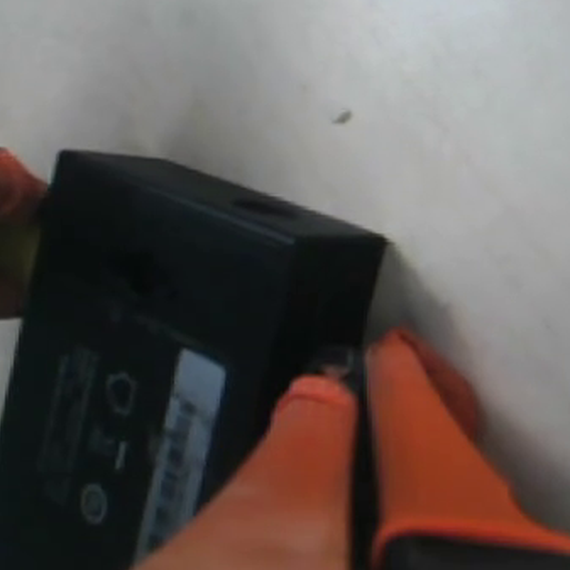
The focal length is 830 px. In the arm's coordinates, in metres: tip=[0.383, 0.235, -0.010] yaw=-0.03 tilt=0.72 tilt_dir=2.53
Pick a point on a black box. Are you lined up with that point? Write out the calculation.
Black box: at (190, 290)
Where the gripper would land if it went straight down: (365, 402)
Offset right in the picture ≈ -0.014 m
Offset up in the picture ≈ 0.017 m
Picture right, in the arm's axes = (cos(yaw), sin(yaw)) = (cos(-0.03), sin(-0.03)) = (1.000, -0.030)
Picture up, in the arm's axes = (-sin(yaw), cos(yaw)) = (0.030, 1.000)
Move = offset right × picture right + offset up × picture up = -0.014 × (1.000, -0.030) + 0.017 × (0.030, 1.000) = (-0.013, 0.017) m
Goal = tip + move = (0.383, 0.235) + (-0.013, 0.017) = (0.370, 0.252) m
Distance to move = √((-0.013)² + 0.017²) = 0.021 m
Lined up (within 0.02 m)? 0.021 ≥ 0.02, so no
